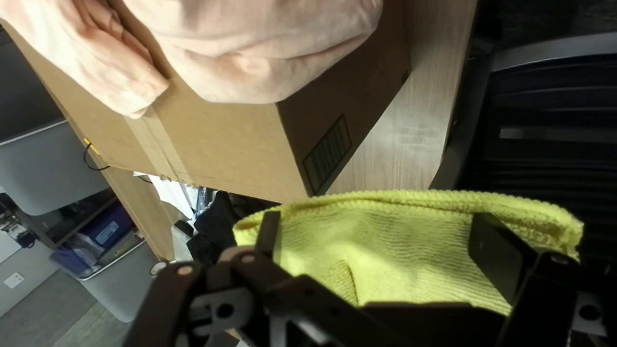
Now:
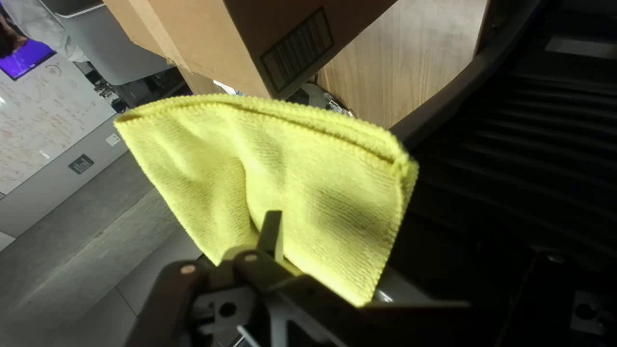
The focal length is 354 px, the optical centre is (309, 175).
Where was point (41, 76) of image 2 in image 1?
out of view
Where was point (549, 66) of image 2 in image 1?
[511, 150]
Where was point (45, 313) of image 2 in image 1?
out of view
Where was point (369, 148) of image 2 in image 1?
[532, 223]
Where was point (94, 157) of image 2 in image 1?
out of view
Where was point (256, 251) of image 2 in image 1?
on the gripper
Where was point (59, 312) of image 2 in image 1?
out of view
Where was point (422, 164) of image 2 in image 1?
hidden
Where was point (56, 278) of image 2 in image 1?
out of view
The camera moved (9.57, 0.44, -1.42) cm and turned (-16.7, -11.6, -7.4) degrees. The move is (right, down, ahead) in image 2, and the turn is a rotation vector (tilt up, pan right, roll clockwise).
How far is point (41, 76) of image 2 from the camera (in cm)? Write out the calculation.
Same point in image 1: out of view, so can't triangulate
Estimated depth: about 296.5 cm
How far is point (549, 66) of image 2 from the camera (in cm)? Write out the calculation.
Same point in image 1: (511, 150)
Lens distortion: small
With the camera's turn undone = (511, 150) rotated by (16.7, 11.6, 7.4) degrees = (647, 66)
Shift in x = 647 - 549 = 98 px
Pixels from centre = 647 - 309 = 338 px
Depth = (focal length * move right - pixels from centre * move ahead) / shift = (354 * 9.57 - 338 * (-1.42)) / 98 = (3387.78 - (-479.96)) / 98 = 3867.74 / 98 = 39.5 cm
